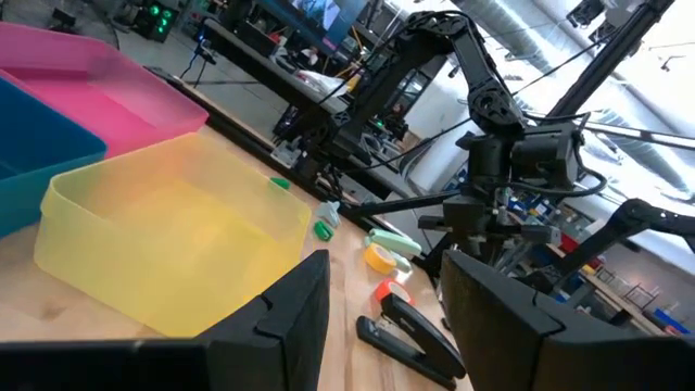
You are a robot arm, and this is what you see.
Query: how far apart the spot at (109, 180) and the spot at (110, 91)
In millimeters, please. Just the number.
Result: 303
Query: please estimate depth for the spot at (110, 91)
In millimeters, please. Just the number.
Result: 535
Query: Q: distance between the spot at (205, 202) and the spot at (57, 264) in millimeters? Just the number.
Result: 223
